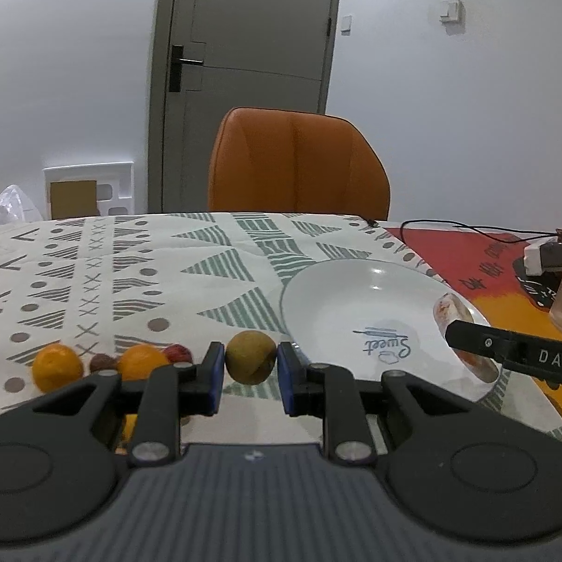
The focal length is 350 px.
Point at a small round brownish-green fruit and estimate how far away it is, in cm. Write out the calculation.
Pixel: (251, 363)
Opposite edges: (247, 385), (253, 330)
Size in pixels = √((253 - 247)² + (385 - 330)²) = 55 px
True size ≈ 2.3 cm
Depth = focal length · true size / size in pixels = 350 · 2.3 / 55 = 14.6 cm
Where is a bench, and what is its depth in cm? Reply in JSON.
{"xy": [145, 278], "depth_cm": 35.7}
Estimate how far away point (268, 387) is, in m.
0.248
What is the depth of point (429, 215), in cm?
108.7
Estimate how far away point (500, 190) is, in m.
0.780
